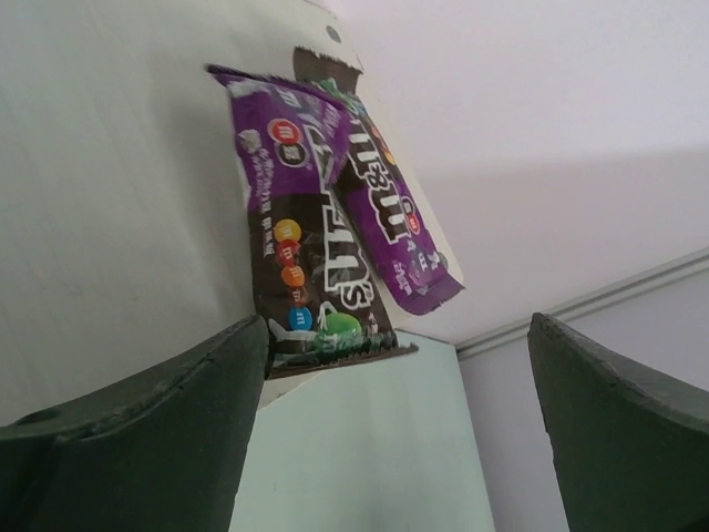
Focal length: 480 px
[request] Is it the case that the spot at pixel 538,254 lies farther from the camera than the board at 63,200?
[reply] yes
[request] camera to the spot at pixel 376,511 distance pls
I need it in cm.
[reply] I'd estimate 63.4 cm.
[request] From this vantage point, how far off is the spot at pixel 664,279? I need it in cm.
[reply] It's about 75.9 cm away.
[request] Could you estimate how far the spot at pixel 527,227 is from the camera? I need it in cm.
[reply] It's 59.6 cm away.
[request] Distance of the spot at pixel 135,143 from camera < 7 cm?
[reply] no
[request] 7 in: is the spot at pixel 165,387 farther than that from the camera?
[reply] no
